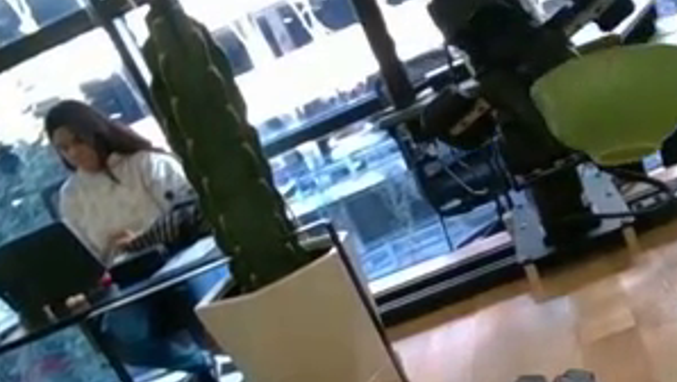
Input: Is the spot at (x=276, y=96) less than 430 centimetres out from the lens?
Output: yep
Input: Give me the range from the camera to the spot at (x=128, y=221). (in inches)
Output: 101.9 inches
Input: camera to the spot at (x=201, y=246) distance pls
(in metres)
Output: 2.196 metres
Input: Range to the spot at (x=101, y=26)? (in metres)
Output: 3.384 metres
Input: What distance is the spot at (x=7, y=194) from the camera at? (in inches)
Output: 143.0 inches
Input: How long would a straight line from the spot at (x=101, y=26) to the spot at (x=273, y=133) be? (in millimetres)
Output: 807 millimetres
